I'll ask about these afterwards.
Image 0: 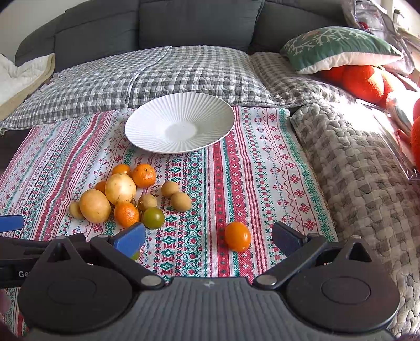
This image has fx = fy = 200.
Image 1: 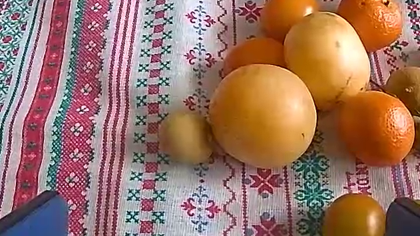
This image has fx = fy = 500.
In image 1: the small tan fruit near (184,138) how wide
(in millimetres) ~25 millimetres.
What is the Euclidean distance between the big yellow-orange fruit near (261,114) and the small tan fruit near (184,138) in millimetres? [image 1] ~39 millimetres.
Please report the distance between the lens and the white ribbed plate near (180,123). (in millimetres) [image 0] ~398 millimetres.
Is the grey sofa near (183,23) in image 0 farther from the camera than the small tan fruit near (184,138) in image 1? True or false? True.
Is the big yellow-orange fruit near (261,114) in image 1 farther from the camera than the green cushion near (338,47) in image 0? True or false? False.
